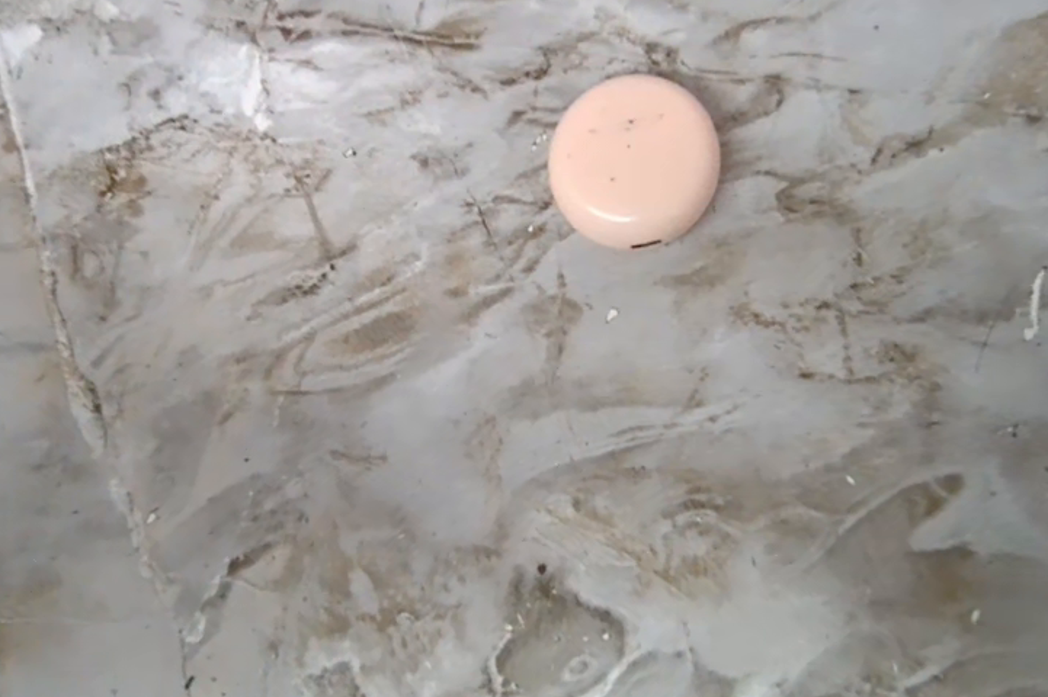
Not the length, the width: how wide is the pink round case located at x=634, y=159 (centimeters)? 4.9 cm
What's the depth to the pink round case located at x=634, y=159 (centimeters)? 27.9 cm
